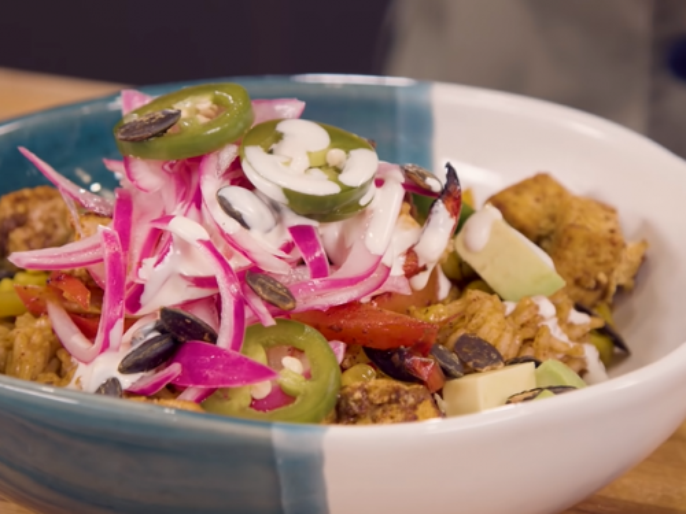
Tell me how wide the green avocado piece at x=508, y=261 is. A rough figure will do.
14mm
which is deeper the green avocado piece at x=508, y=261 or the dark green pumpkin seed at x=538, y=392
the green avocado piece
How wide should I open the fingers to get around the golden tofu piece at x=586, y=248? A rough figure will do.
20mm
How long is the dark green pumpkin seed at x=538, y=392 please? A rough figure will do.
14mm
